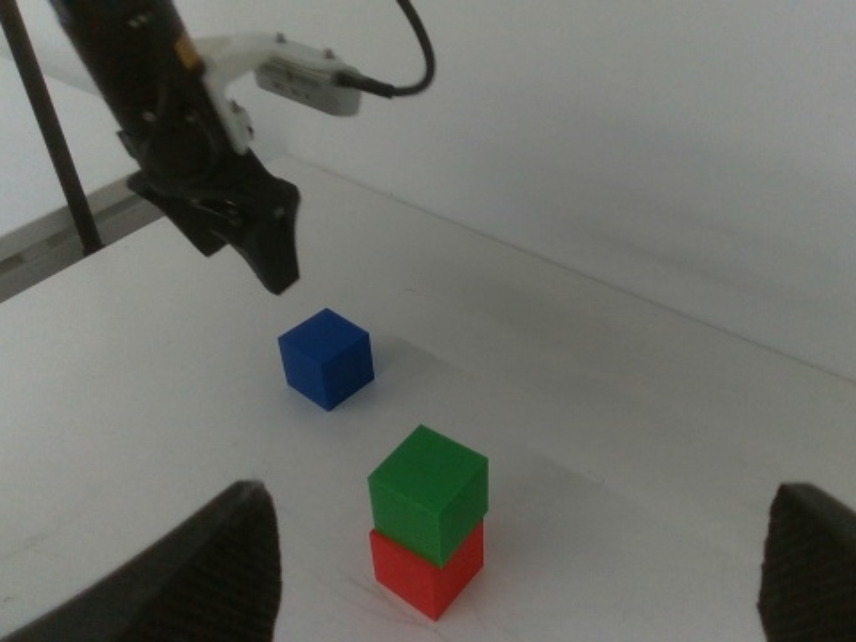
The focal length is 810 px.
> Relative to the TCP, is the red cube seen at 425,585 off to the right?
No.
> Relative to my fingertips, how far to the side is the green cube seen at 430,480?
Left: 38 mm.
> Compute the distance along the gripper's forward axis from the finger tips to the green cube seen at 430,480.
289 mm.
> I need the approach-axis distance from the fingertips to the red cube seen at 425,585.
300 mm.
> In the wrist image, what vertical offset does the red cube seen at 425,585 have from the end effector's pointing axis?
Down: 246 mm.
